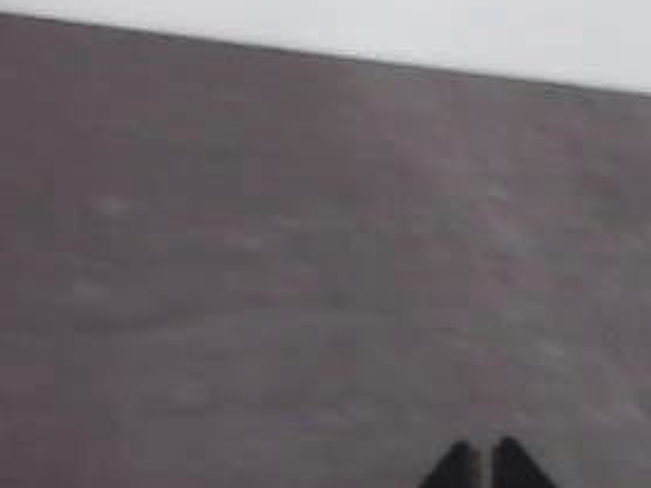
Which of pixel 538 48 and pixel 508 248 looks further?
pixel 538 48

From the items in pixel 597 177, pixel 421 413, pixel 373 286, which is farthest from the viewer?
pixel 597 177

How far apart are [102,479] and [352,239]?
0.772ft

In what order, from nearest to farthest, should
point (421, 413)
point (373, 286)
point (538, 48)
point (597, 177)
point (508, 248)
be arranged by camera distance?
1. point (421, 413)
2. point (373, 286)
3. point (508, 248)
4. point (597, 177)
5. point (538, 48)

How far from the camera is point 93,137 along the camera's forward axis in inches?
26.70

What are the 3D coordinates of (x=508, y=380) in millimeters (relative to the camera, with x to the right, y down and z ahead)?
(104, 79, 605)

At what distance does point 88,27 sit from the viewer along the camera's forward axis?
30.49 inches

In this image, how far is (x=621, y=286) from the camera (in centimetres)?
70.6

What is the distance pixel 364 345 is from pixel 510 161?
256 mm

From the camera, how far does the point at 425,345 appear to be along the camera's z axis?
0.611 meters

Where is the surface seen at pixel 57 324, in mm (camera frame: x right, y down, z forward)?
(-129, 39, 555)

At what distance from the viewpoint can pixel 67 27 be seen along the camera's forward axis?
766 mm

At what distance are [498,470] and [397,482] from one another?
428mm

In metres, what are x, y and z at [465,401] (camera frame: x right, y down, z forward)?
(0.076, 0.087, 0.583)

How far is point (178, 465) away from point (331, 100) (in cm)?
35.9

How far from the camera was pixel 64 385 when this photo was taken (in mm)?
526

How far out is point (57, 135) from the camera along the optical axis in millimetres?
672

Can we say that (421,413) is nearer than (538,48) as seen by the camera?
Yes

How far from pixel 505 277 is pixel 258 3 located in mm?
281

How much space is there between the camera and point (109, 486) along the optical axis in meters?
0.489

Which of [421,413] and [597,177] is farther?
[597,177]

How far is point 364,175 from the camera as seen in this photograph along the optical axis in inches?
28.58

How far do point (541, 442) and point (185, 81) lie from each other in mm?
354
